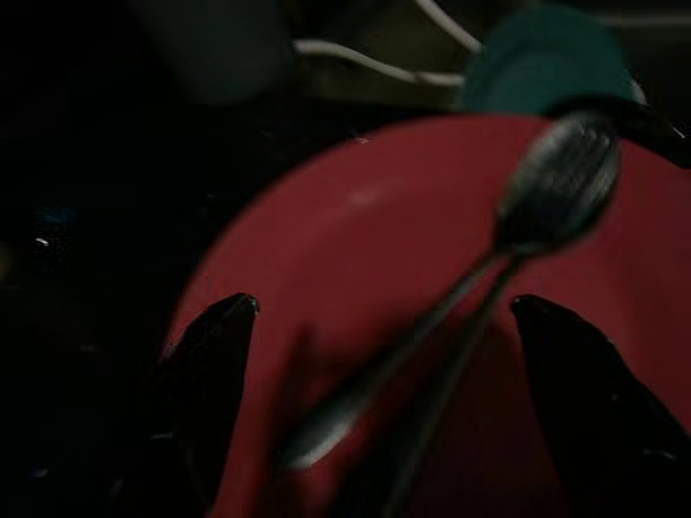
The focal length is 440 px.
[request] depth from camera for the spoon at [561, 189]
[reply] Roughly 15.2 cm.
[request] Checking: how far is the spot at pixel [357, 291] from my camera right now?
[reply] Roughly 18.2 cm.
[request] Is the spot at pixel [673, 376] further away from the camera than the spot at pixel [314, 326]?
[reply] No.
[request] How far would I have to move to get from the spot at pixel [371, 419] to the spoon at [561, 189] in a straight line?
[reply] Roughly 10.2 cm.
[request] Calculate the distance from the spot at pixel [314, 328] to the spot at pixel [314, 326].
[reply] Roughly 0.1 cm.
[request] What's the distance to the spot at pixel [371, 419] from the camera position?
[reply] Roughly 13.9 cm.
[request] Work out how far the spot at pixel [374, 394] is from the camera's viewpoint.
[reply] Roughly 13.8 cm.
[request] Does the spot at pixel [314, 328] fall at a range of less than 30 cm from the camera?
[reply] Yes.
